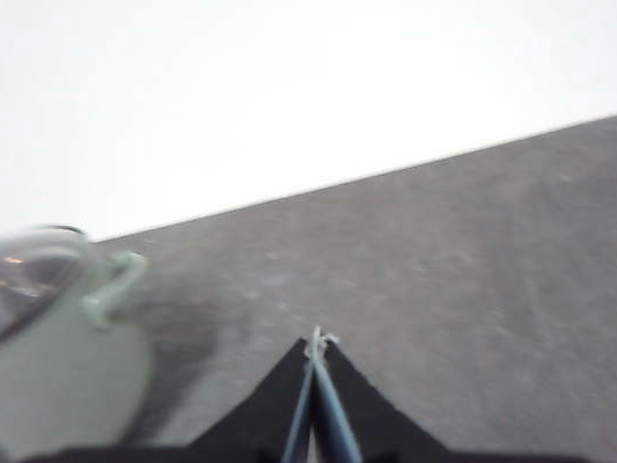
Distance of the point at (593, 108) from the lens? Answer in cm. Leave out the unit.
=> 71.4
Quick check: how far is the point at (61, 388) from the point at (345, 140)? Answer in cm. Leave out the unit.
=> 52.1
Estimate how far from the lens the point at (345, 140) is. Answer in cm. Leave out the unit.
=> 75.2
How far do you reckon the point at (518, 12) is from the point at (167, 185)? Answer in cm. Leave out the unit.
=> 53.5
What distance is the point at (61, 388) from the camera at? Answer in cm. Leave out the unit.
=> 33.5
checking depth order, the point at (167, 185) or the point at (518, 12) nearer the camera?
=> point at (518, 12)
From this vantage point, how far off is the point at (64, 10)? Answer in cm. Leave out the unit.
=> 68.6
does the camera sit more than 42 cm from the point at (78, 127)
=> Yes
